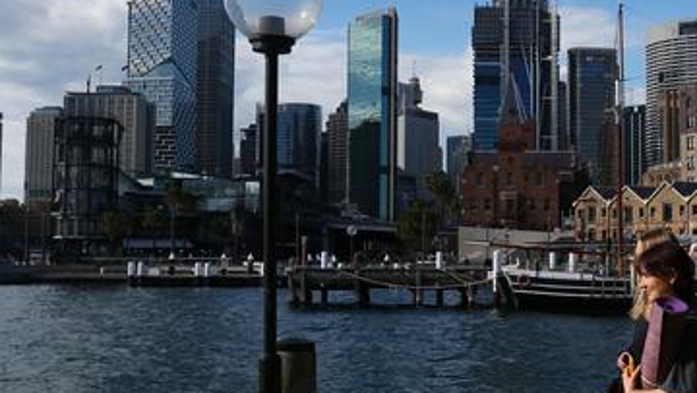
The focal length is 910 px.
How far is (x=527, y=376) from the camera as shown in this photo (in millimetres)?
27975

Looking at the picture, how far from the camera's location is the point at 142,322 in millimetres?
52826

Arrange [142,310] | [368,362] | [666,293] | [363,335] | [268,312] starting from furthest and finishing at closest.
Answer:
[142,310] > [363,335] > [368,362] > [268,312] > [666,293]

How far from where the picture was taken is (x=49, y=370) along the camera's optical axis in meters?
31.4

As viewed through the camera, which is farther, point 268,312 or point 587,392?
point 587,392

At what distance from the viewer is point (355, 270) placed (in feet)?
232

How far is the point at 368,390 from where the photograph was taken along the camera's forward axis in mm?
25503

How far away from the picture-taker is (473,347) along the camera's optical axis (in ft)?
124

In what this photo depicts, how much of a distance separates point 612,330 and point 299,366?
4234 centimetres

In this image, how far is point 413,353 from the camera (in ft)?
117

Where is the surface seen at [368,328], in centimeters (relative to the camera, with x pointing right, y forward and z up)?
(113, 4931, -719)

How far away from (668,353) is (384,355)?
103 feet

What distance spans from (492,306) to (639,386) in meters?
63.0

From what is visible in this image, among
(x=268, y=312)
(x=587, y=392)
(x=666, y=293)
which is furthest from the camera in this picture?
(x=587, y=392)

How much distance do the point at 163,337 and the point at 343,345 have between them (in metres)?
8.95

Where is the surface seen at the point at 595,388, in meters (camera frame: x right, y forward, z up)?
(6.91, 24.68, -5.38)

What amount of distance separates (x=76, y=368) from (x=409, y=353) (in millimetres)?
12291

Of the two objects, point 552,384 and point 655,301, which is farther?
point 552,384

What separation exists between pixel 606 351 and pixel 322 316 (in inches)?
1123

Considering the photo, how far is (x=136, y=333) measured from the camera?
45089 millimetres

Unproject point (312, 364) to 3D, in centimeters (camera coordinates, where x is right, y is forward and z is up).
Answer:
(-27, 700, -130)

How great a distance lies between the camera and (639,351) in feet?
14.0

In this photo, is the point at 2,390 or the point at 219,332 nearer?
the point at 2,390
